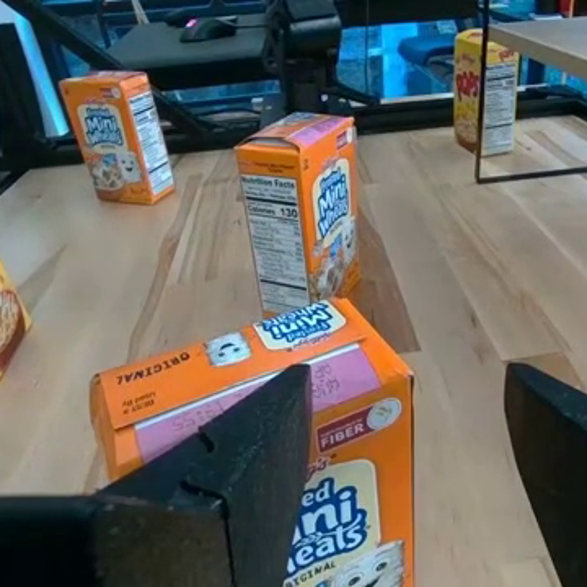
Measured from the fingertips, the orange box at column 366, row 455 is 3.6 cm away.
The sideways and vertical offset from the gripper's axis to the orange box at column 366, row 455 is 1.1 cm to the left and 3.1 cm down.
